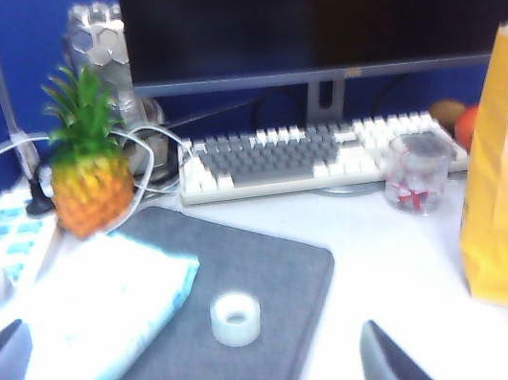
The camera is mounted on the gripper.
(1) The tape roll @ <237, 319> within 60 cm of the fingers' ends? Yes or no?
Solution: yes
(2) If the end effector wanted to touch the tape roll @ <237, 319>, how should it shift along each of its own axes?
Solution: right: 0.9 cm, then down: 25.0 cm, then forward: 21.1 cm
